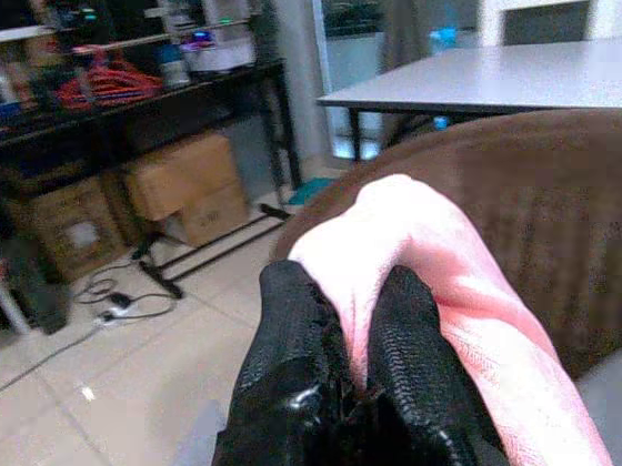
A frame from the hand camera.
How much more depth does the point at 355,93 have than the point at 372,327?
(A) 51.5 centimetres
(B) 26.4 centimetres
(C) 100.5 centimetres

C

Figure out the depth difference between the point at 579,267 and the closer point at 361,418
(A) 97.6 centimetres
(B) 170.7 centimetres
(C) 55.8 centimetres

C

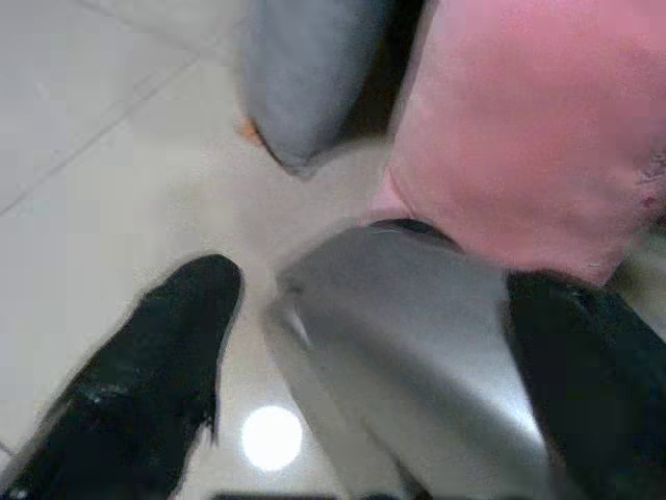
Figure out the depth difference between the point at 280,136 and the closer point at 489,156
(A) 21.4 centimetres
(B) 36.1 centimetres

A

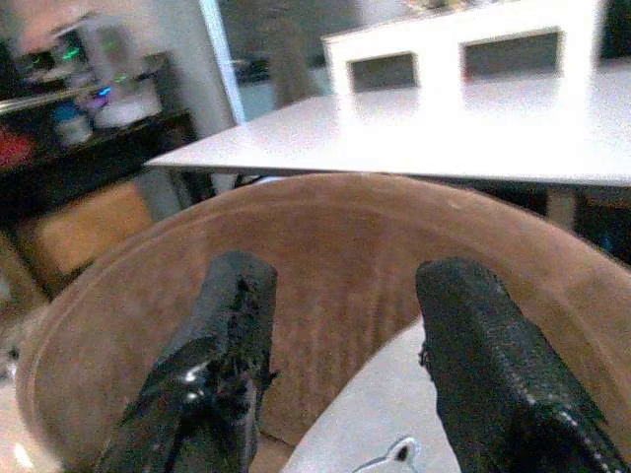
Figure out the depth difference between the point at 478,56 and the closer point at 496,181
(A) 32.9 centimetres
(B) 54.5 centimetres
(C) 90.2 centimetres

B

